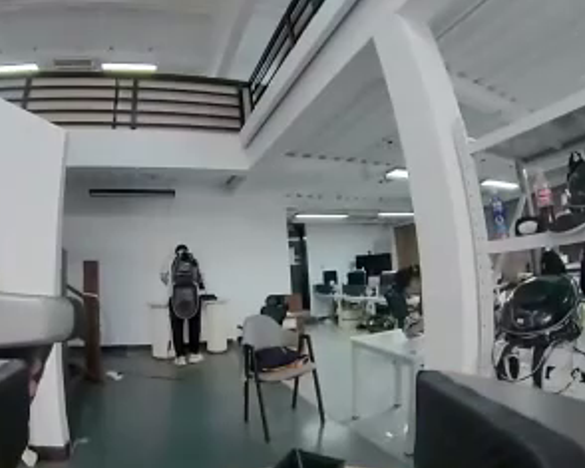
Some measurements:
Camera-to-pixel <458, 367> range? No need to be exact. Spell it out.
One hundred twenty-one centimetres
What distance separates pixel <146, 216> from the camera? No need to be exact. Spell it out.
Three hundred ninety-four centimetres
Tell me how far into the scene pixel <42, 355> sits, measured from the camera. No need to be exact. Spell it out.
Fourteen centimetres
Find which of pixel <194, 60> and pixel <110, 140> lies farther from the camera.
Pixel <194, 60>
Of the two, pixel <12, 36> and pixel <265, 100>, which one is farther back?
Pixel <12, 36>
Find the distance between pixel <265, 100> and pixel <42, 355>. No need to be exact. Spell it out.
Two hundred ninety-two centimetres
